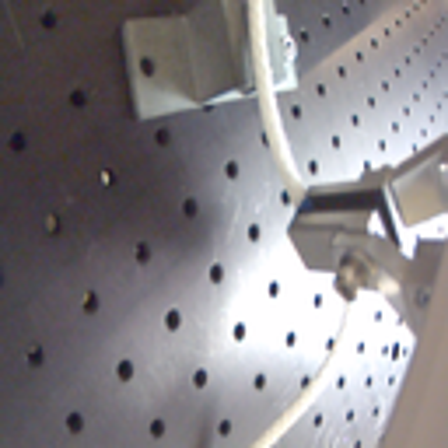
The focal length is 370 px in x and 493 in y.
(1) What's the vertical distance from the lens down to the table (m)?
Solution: The camera is at 0.128 m.
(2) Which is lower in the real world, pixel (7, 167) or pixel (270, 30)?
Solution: Pixel (7, 167) is lower.
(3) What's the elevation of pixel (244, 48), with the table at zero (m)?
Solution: It's 0.028 m up.
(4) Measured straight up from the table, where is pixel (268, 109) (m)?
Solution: It's 0.034 m up.
